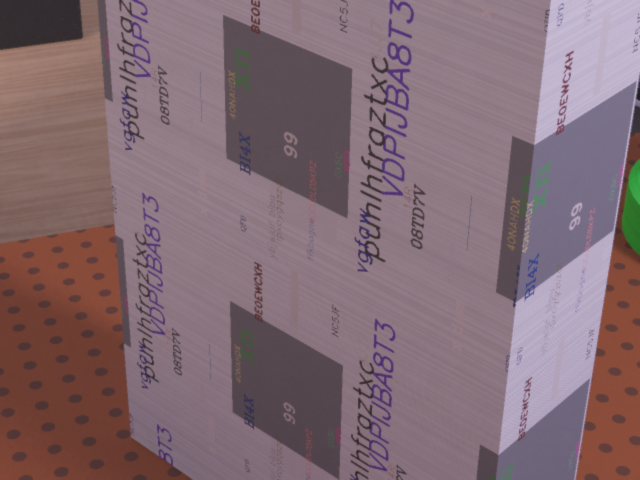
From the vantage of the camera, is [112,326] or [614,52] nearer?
[614,52]

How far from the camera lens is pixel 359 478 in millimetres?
518

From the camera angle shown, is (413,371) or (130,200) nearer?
(413,371)

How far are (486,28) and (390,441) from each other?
0.553 feet

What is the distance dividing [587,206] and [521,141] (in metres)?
0.050

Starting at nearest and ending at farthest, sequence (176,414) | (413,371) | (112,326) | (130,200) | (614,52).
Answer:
1. (614,52)
2. (413,371)
3. (130,200)
4. (176,414)
5. (112,326)

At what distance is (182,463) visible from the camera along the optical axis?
602 millimetres

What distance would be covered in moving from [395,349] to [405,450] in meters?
0.041

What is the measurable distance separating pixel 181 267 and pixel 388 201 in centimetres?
12.3

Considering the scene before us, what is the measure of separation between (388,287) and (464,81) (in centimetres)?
8.7

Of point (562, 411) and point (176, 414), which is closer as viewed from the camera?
point (562, 411)

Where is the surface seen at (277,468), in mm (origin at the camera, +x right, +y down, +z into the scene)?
(-17, 89, 553)

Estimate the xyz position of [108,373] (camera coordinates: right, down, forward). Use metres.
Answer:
(-0.099, 0.062, 0.661)

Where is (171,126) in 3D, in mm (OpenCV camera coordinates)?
(-53, -41, 508)

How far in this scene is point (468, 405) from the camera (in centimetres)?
46.0

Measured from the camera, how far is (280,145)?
0.471 m

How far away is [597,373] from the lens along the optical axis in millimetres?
667

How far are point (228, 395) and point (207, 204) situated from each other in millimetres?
86

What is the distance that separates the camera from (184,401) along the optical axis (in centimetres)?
58.0

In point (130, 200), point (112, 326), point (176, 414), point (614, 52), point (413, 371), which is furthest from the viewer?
point (112, 326)

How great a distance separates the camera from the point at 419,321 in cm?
46.0

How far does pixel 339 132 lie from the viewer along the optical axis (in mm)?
449

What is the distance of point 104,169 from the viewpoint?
7.251 feet
